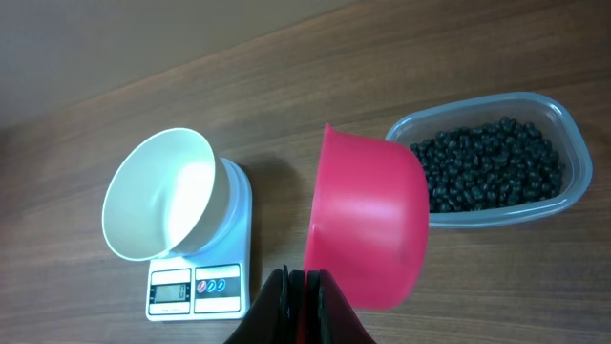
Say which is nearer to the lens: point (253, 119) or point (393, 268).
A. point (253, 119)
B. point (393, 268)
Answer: B.
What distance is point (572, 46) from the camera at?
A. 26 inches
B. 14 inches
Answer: B.
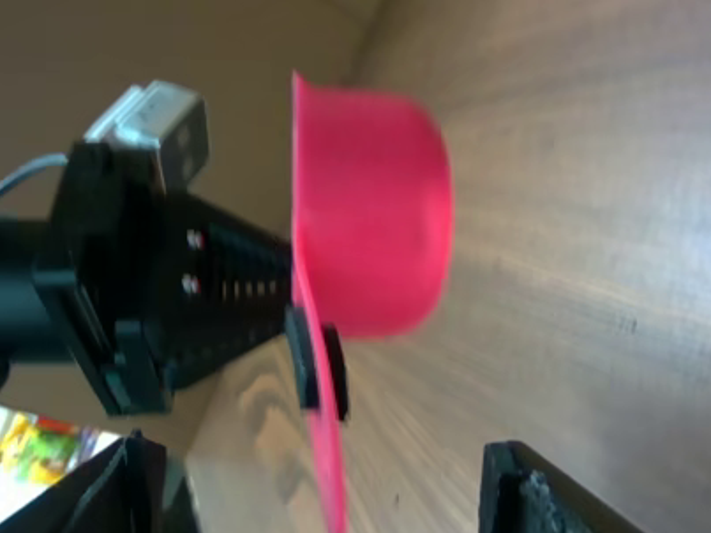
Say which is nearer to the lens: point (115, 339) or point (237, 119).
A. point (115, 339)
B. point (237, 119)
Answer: A.
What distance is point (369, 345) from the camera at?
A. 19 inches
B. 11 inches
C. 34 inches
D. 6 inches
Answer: A.
